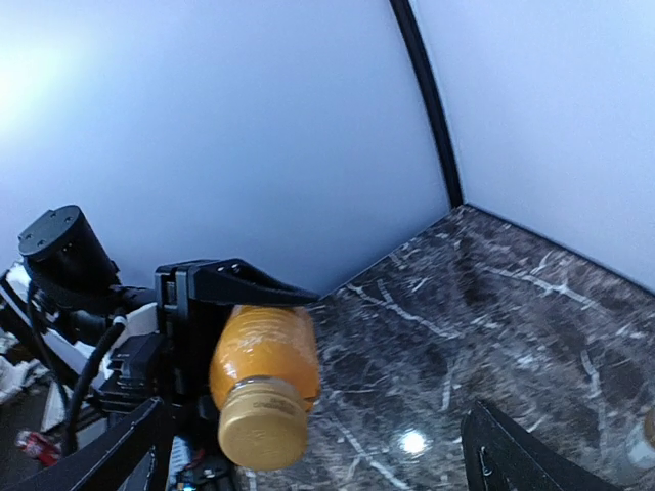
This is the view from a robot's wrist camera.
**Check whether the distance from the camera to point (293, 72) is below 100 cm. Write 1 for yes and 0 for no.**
1

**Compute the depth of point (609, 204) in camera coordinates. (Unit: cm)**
Roughly 44.6 cm.

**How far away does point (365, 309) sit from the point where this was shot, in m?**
Roughly 0.668 m.

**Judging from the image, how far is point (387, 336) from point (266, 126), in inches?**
Roughly 17.1 in.

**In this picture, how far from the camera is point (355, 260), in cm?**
Roughly 80.1 cm.

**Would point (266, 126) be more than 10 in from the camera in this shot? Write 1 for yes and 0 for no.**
1

